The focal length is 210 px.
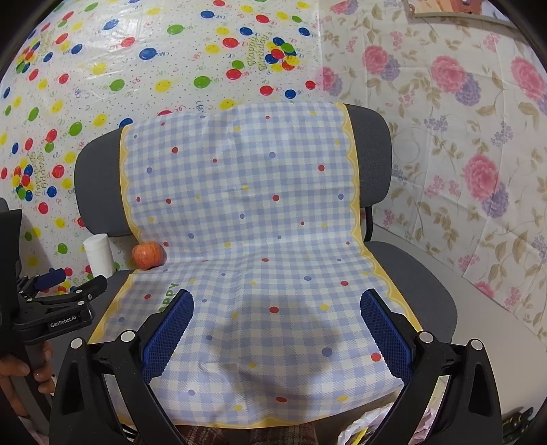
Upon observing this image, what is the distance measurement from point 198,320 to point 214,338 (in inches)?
1.86

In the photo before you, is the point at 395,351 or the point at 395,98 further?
the point at 395,98

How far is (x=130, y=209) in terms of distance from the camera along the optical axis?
41.9 cm

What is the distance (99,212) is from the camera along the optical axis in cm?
40.3

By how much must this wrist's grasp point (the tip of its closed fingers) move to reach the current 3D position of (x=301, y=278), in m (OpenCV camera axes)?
(0.049, 0.051, 0.275)

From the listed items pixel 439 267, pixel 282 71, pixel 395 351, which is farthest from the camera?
pixel 282 71

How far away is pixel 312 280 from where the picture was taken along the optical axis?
395mm

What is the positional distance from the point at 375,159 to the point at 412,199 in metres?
0.189

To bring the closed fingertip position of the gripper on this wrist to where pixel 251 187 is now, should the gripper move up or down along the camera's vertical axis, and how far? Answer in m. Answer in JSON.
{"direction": "up", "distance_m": 0.138}

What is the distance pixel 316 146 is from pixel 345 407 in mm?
513

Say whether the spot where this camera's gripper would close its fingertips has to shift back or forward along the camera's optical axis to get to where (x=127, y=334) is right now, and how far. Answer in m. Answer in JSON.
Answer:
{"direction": "back", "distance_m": 0.067}

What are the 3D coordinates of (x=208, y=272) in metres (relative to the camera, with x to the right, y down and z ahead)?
(-0.139, 0.083, 0.419)

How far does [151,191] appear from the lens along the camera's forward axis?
41.6 centimetres

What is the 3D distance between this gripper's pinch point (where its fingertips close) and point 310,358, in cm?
18.1

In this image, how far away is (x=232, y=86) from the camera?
54.5cm

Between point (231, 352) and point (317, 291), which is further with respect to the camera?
point (317, 291)

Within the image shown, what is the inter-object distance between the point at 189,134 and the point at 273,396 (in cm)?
50.7

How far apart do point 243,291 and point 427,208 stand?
0.538 meters

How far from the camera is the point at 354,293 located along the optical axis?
14.01 inches

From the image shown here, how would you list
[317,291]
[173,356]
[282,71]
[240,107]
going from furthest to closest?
[282,71] > [240,107] > [317,291] > [173,356]

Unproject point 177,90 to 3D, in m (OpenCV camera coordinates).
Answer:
(-0.293, -0.425, 0.472)

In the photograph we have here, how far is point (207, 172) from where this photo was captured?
431mm

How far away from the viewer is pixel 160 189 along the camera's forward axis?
418 millimetres

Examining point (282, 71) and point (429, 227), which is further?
point (282, 71)

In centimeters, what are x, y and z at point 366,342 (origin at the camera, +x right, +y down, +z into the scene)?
(13.4, 16.0, 26.0)

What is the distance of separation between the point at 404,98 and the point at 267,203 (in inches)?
19.95

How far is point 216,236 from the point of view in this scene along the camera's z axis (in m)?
0.490
